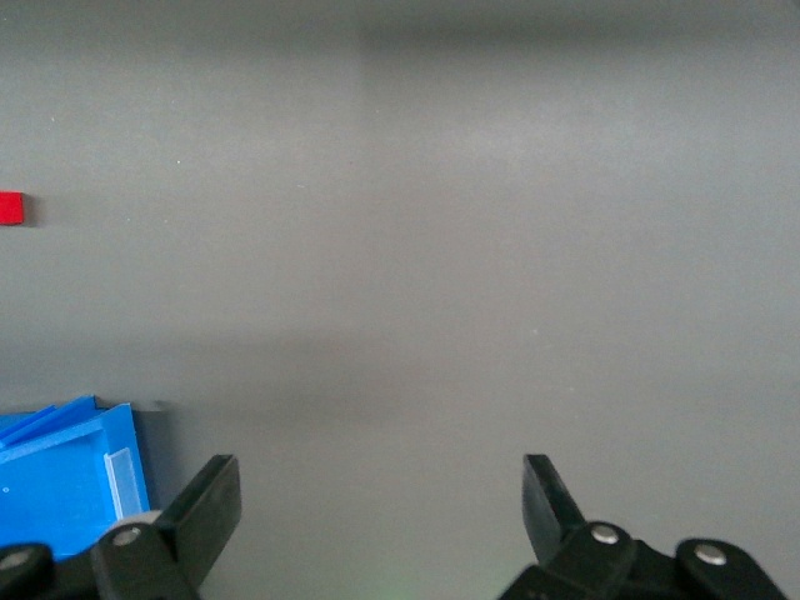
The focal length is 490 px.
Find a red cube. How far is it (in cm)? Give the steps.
Location: (13, 215)
Edges: (11, 191), (11, 224)
Span in pixels = 224 − 191 = 33 px
Physical span ≈ 3.7 cm
Distance from the camera = focal length × physical span / span in pixels = 490 × 3.7 / 33 = 54.9 cm
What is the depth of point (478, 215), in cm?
55.0
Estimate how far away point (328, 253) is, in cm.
56.4
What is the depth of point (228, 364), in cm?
59.6
